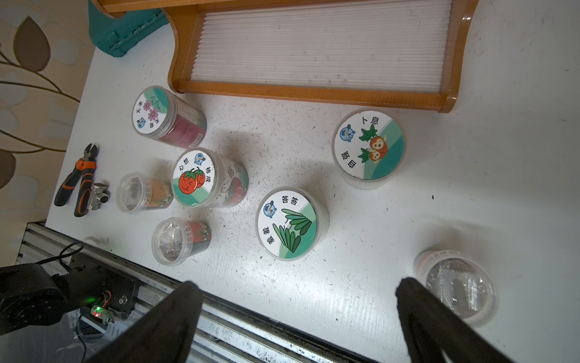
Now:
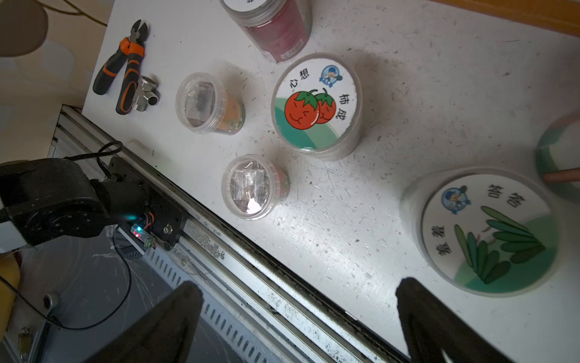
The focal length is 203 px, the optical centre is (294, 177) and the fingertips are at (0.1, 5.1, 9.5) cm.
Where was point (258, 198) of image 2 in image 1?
[178, 247]
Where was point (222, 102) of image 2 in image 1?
[147, 188]
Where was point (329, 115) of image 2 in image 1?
[202, 181]
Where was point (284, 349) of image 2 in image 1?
out of view
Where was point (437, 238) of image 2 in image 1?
[266, 235]
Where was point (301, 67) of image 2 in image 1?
[184, 158]
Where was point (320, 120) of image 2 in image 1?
[198, 185]
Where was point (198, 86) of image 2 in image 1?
[131, 182]
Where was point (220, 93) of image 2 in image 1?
[145, 183]
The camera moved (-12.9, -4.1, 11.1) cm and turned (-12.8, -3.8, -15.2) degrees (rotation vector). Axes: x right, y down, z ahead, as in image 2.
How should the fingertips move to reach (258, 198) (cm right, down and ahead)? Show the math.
In image 1: (178, 247)
Lens distortion: small
Without the rotation = (178, 247) rotated by (12.8, 3.8, 15.2) degrees = (191, 170)
Shift in x = 191 - 258 = -67 px
Pixels from centre = 191 - 294 = -103 px
Depth = (focal length * move right - pixels from centre * move ahead) / shift = (203 * (-12.9) - (-103) * 11.1) / (-67) = (-2618.7 - (-1143.3)) / (-67) = -1475.4 / (-67) = 22.0 cm
Right of the camera ~ -3.9 cm
Down from the camera ~ 2.1 cm
From the fingertips = (right, down, depth) - fingertips = (-3.9, 2.1, 22.0) - (0.1, 5.1, 9.5) = (-4.0, -3.0, 12.5) cm
Is that point where the fingertips would close? no
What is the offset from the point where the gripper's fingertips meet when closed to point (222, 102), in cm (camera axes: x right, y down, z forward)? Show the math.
In image 1: (147, 188)
Lens distortion: small
Without the rotation = (147, 188) rotated by (12.8, 3.8, 15.2) degrees = (170, 106)
Shift in x = 170 - 222 = -52 px
Pixels from centre = 170 - 294 = -124 px
Depth = (focal length * move right - pixels from centre * move ahead) / shift = (203 * (-12.9) - (-124) * 11.1) / (-52) = (-2618.7 - (-1376.4)) / (-52) = -1242.3 / (-52) = 23.9 cm
Right of the camera ~ -8.5 cm
Down from the camera ~ -8.2 cm
From the fingertips = (right, down, depth) - fingertips = (-8.5, -8.2, 23.9) - (0.1, 5.1, 9.5) = (-8.6, -13.3, 14.4) cm
Is that point where the fingertips would close? no
